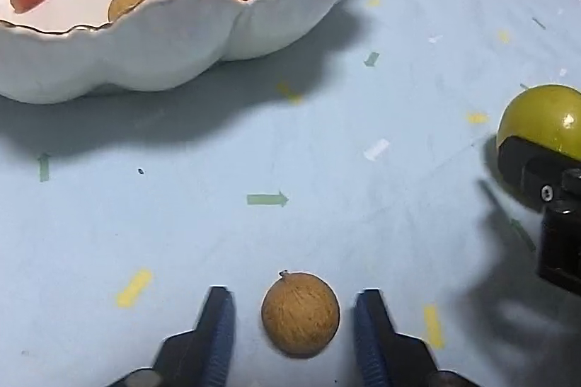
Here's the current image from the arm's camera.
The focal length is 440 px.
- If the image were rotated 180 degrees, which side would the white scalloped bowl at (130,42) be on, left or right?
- right
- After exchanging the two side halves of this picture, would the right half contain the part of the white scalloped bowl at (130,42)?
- yes
